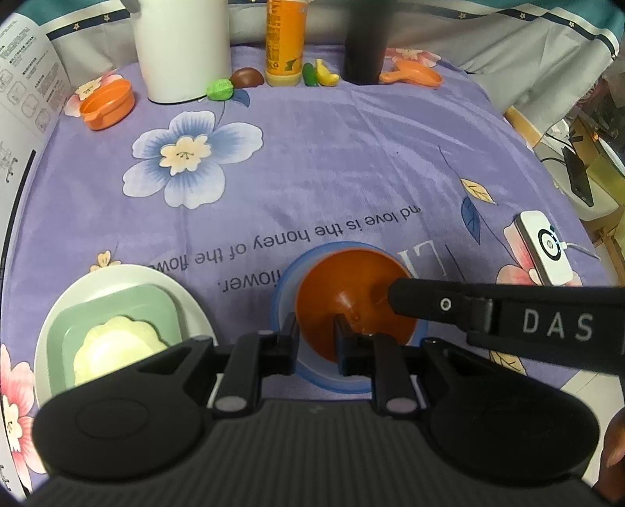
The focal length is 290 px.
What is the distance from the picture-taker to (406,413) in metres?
0.057

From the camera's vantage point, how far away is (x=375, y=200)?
0.285m

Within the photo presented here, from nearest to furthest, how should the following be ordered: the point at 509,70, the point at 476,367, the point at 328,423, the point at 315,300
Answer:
the point at 328,423
the point at 476,367
the point at 315,300
the point at 509,70

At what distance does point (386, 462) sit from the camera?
0.138 feet

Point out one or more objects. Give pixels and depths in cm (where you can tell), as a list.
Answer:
- white plate (183,300): 19.6 cm
- blue-rimmed bowl (287,273): 18.9 cm
- green square dish (156,304): 19.5 cm
- orange bottle (283,39): 30.9 cm
- pale scalloped dish (116,343): 17.8 cm
- orange bowl (344,296)

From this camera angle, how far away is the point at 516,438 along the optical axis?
0.130 feet

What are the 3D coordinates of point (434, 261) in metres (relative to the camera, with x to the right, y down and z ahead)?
(0.111, 0.010, 0.252)

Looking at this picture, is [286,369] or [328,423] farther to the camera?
[286,369]

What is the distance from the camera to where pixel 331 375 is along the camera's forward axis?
15.3 centimetres

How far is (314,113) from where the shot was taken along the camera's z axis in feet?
1.149

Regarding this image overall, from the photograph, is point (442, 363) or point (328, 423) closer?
point (328, 423)

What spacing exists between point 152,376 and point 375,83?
47.7 centimetres

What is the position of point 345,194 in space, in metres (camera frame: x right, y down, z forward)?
(0.030, -0.056, 0.286)

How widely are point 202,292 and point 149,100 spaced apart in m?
0.341

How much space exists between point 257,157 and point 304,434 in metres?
0.293

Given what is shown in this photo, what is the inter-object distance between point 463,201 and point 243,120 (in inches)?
11.13

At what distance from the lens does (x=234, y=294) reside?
0.722 ft

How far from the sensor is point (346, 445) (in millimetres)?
48
